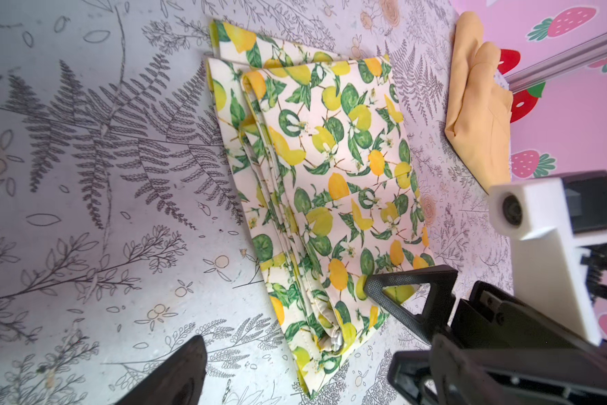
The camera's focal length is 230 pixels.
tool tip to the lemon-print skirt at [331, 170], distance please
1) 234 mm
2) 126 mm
2
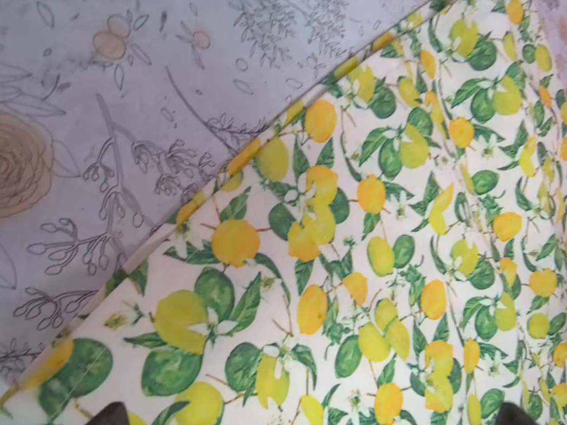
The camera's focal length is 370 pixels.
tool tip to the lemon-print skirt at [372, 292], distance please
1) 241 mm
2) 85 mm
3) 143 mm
3
